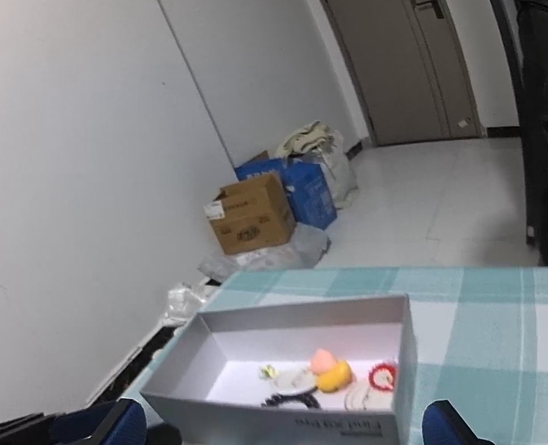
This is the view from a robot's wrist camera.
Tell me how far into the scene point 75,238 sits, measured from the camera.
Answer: Along the camera's viewing axis, point 75,238 is 36.5 inches out.
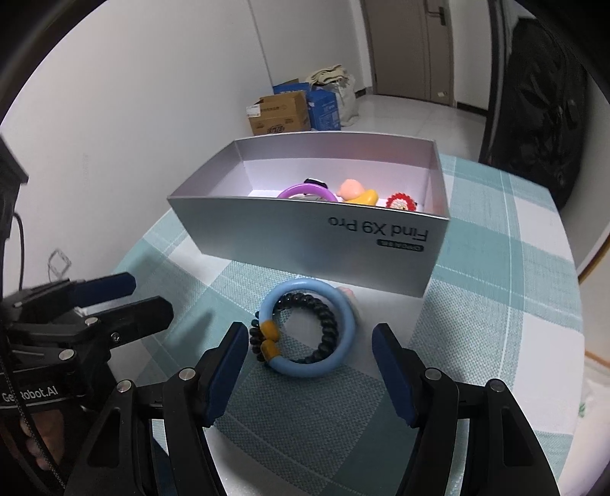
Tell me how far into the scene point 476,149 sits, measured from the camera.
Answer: Along the camera's viewing axis, point 476,149 is 40.1 inches out.
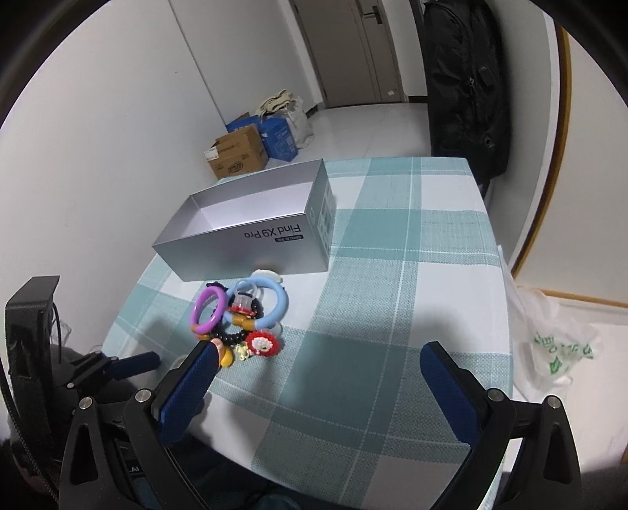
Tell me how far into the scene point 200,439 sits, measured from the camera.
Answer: Along the camera's viewing axis, point 200,439 is 5.2 inches out.
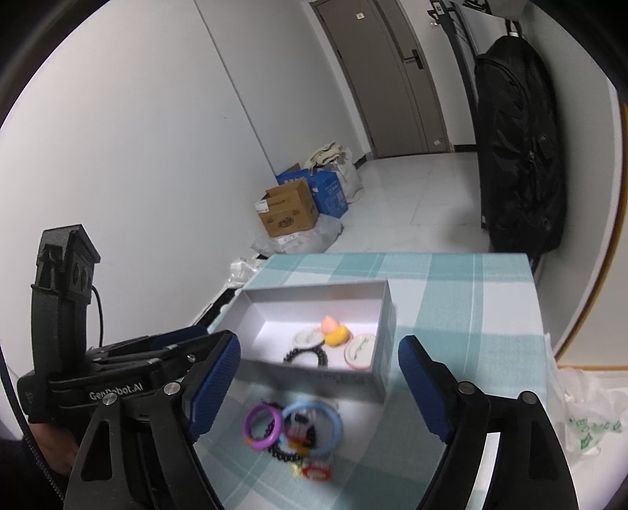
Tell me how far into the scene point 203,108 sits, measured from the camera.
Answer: Along the camera's viewing axis, point 203,108 is 35.0 inches out.
